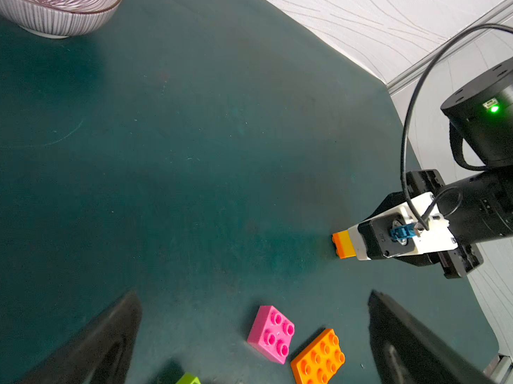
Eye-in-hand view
(1) Swinging the camera to the left, is the striped bowl at column 46, row 11 lost from view earlier or later than the middle of the current shot?
Solution: Later
(2) After the wrist spins the camera 360 degrees about its viewing axis, where does the striped bowl at column 46, row 11 appear, left or right?
Solution: Left
